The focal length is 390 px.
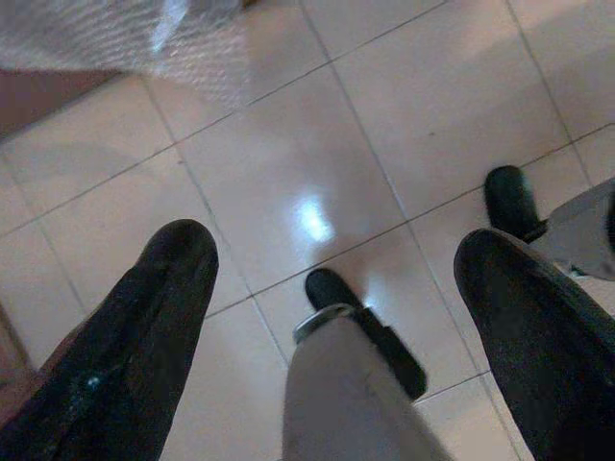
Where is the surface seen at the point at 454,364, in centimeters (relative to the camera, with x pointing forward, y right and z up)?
(64.7, 24.7, -22.1)

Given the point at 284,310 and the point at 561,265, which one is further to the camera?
the point at 284,310

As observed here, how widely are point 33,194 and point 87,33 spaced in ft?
1.738

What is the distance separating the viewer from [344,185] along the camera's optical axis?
2.096 ft

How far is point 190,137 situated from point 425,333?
515 mm

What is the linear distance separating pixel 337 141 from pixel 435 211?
19.7 centimetres

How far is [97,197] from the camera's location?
676mm

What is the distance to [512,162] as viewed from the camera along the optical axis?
0.611 m

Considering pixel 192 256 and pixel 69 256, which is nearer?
pixel 192 256

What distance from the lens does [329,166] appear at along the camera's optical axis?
63.8cm

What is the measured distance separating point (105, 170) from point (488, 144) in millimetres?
644

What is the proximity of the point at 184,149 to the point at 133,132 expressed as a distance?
95 mm

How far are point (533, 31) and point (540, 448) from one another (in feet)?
2.284

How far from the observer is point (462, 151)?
61.5 cm

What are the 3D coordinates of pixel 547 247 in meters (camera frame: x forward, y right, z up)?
(0.447, 0.281, -0.016)

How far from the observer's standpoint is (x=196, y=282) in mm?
87

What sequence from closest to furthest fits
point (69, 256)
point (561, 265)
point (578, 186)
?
1. point (561, 265)
2. point (578, 186)
3. point (69, 256)

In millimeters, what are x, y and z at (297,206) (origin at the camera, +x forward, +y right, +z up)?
(649, -17, 46)

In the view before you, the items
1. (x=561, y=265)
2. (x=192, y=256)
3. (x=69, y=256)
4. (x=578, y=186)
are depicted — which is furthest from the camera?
(x=69, y=256)

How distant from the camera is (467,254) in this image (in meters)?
0.099

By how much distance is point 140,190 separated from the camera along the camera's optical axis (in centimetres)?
66.9

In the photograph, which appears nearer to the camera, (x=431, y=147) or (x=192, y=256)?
(x=192, y=256)

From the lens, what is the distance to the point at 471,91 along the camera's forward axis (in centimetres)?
60.4
